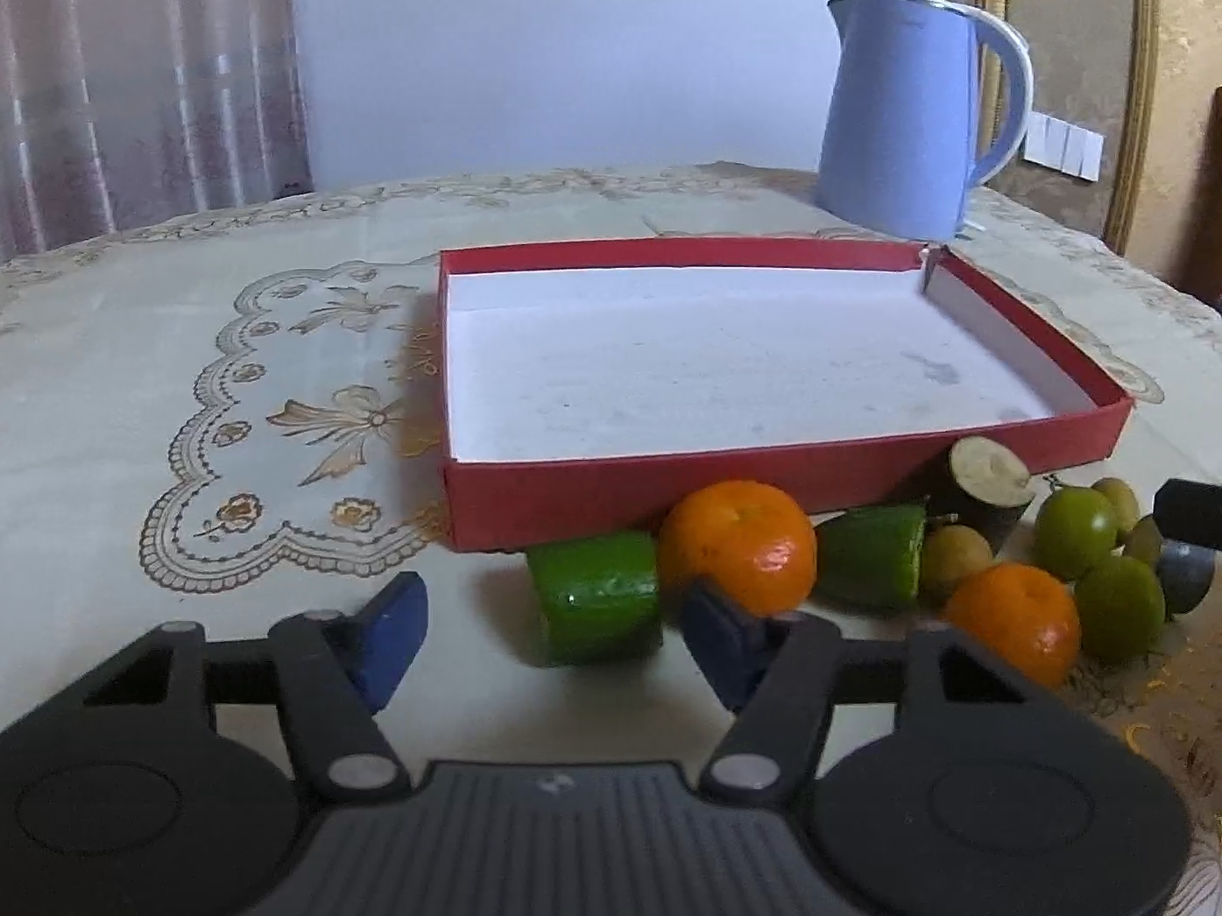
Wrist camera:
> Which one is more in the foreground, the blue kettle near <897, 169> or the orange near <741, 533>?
Comparing how far the blue kettle near <897, 169> and the orange near <741, 533> are from the camera, the nearer is the orange.
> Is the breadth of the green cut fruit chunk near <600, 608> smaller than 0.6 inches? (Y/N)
N
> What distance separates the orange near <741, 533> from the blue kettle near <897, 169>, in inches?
The orange near <741, 533> and the blue kettle near <897, 169> sit about 19.3 inches from each other.
